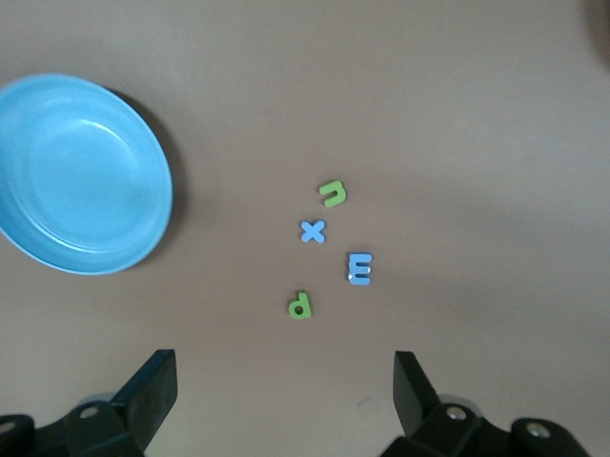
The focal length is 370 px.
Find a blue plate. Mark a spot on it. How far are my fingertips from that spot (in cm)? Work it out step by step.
Where the fingertips would meet: at (284, 372), depth ≈ 16.4 cm
Blue plate: at (86, 178), depth ≈ 38.4 cm
Ahead = object depth − fingertip depth = 38.4 − 16.4 = 22.0 cm
Right of the fingertips ≈ -22.2 cm
Down from the fingertips ≈ -11.9 cm
Total distance = √(ahead² + right² + down²) = √(22.0² + (-22.2)² + (-11.9)²) = 33.4 cm
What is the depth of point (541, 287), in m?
0.42
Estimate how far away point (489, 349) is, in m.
0.45
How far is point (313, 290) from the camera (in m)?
0.42
